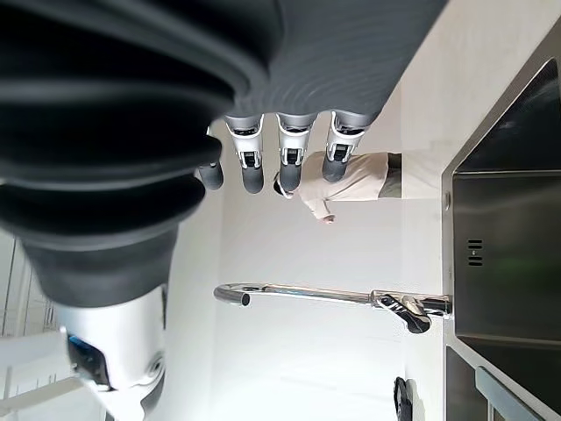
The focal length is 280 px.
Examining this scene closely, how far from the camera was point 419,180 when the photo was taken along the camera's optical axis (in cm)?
74.0

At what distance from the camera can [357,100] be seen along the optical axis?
0.084 meters

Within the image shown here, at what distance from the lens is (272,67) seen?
0.224 feet

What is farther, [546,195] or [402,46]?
[546,195]

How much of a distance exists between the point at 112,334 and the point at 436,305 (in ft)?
1.661

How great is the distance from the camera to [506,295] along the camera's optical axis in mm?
397

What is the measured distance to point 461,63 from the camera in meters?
0.407

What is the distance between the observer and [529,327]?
382 mm

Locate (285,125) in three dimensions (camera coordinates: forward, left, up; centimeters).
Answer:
(12.7, -0.8, 4.6)

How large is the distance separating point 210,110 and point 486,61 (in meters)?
0.399

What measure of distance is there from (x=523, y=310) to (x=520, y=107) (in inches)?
11.76

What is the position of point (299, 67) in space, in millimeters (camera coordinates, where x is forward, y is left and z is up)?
(70, -8, 40)

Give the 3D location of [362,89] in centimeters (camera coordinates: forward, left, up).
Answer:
(8.0, -2.8, 3.9)

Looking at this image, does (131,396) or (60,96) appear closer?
(60,96)

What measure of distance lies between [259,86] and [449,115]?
20.89 inches

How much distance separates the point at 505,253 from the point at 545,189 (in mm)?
107

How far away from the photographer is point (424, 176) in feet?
2.201

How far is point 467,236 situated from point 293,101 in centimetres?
45.5

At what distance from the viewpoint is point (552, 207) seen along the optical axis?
384 mm

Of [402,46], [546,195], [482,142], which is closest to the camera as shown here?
[402,46]

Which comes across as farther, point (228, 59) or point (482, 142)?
point (482, 142)

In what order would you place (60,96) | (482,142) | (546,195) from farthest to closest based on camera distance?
(546,195) → (482,142) → (60,96)

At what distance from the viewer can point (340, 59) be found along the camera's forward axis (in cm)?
6.9
